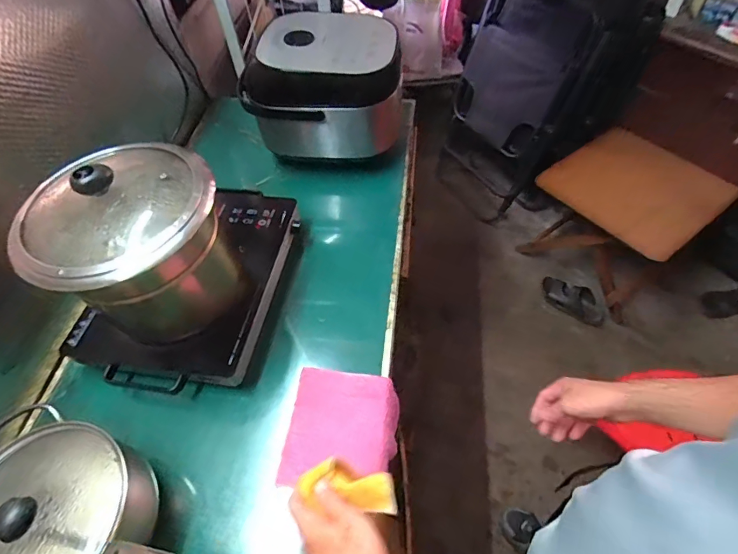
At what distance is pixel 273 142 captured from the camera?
97.2cm

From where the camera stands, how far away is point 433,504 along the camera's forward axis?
137.5 cm

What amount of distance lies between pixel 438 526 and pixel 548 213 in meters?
1.536

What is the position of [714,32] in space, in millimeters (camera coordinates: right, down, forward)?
(1195, -846, 1431)

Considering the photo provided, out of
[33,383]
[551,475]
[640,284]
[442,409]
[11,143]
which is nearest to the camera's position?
[11,143]

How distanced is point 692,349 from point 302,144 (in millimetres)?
1685

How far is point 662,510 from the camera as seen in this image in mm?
271

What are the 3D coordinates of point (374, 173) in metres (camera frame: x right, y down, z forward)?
(0.014, -0.270, 1.074)

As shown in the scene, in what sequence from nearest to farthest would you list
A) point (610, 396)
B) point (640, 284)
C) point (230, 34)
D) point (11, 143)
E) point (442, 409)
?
point (610, 396), point (11, 143), point (230, 34), point (442, 409), point (640, 284)

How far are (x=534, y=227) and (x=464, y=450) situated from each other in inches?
45.87

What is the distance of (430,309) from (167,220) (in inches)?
49.33

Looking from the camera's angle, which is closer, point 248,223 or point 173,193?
point 173,193

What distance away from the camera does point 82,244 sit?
51.2cm

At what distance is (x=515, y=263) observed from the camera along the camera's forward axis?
2.005 metres

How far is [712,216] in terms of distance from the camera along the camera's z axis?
1.585m

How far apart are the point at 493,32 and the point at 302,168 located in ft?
4.508

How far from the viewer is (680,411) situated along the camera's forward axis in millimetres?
487

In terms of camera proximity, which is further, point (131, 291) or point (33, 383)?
point (33, 383)

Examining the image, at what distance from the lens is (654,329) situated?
167.9cm

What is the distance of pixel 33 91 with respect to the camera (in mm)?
708

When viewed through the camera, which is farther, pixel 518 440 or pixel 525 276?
pixel 525 276

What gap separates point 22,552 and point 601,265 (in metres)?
2.061

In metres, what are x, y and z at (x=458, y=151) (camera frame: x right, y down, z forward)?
(0.461, -0.649, 2.133)
